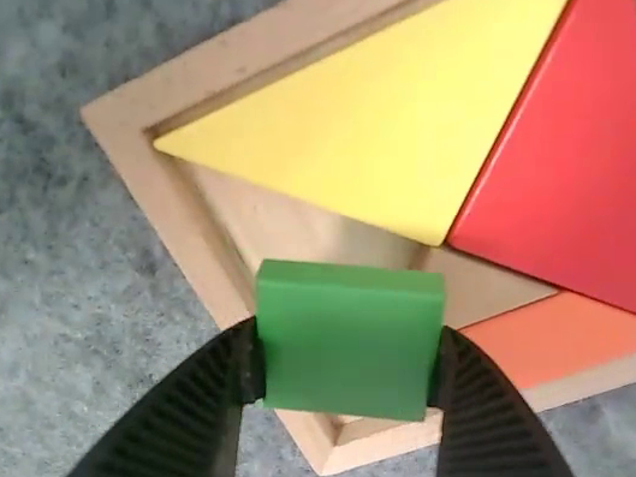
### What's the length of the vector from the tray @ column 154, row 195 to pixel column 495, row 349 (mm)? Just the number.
94

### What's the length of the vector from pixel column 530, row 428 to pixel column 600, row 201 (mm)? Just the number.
59

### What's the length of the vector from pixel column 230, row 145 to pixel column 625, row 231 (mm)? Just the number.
93

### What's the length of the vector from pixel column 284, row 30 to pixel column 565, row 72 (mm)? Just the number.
58

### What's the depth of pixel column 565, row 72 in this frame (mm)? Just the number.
112

